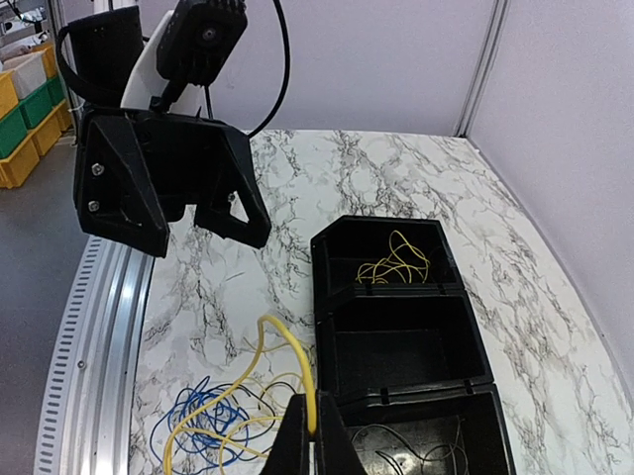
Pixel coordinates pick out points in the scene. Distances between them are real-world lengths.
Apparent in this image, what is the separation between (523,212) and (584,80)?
0.306m

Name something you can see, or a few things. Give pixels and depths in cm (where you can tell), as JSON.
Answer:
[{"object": "yellow cable", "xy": [299, 350]}, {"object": "aluminium rail", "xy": [100, 327], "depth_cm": 38.2}]

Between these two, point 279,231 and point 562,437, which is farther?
point 279,231

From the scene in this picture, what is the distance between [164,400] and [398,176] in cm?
56.7

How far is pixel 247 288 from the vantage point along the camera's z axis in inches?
17.71

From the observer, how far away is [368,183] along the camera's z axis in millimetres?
637

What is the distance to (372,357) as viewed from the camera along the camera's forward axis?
39.0cm

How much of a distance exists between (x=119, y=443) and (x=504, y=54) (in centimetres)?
102.6

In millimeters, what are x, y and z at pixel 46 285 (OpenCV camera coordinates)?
(-401, 78, 412)

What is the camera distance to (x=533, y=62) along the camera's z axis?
22.50 inches

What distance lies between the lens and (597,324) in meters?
0.438

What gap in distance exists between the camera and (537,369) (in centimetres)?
38.1

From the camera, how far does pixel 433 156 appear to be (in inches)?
28.96

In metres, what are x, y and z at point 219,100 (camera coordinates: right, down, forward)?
(-0.213, -0.321, 0.758)

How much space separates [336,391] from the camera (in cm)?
31.6

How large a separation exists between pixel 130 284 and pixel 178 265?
77mm

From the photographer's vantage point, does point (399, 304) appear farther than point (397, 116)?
No

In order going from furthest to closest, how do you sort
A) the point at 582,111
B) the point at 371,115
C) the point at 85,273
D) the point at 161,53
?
the point at 371,115 > the point at 582,111 > the point at 85,273 > the point at 161,53
